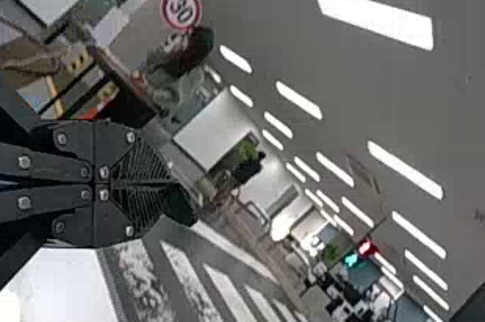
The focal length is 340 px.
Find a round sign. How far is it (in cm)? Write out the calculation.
Location: (179, 19)
Edges: (161, 13), (201, 13)
Size in pixels = 201 - 161 = 40 px
True size ≈ 40.3 cm
Distance from the camera = focal length × true size / size in pixels = 340 × 40.3 / 40 = 342.5 cm
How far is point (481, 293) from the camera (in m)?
1.338
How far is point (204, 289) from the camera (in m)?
3.337
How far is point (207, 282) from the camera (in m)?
3.614
